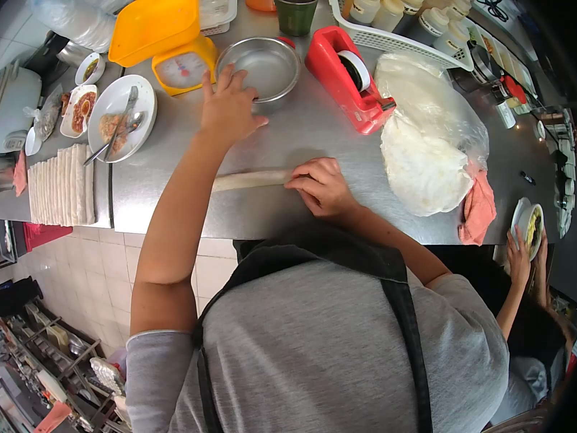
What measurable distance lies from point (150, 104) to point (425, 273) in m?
0.622

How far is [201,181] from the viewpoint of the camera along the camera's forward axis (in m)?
0.256

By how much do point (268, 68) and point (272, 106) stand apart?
82mm

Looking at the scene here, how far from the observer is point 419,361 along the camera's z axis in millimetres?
124

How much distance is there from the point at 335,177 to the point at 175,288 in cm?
28.4

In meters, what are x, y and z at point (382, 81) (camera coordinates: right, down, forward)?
(0.194, -0.266, 0.352)

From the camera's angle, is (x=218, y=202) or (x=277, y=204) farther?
(x=277, y=204)

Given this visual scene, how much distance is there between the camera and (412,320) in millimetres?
157

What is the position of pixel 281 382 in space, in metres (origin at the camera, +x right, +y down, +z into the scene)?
(-0.002, 0.130, 0.139)

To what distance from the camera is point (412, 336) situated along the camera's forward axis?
143 mm

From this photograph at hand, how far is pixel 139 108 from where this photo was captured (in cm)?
36.6

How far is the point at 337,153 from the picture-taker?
410 millimetres

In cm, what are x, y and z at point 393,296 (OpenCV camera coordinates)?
(9.9, 7.2, 17.9)

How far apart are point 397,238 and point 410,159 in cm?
17.1

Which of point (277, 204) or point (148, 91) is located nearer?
point (148, 91)

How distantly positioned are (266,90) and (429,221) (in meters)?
0.431

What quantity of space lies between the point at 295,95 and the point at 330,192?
0.228 m

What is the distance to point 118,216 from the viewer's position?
0.406 meters

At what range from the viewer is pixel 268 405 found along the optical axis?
12.4cm

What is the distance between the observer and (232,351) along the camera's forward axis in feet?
0.545
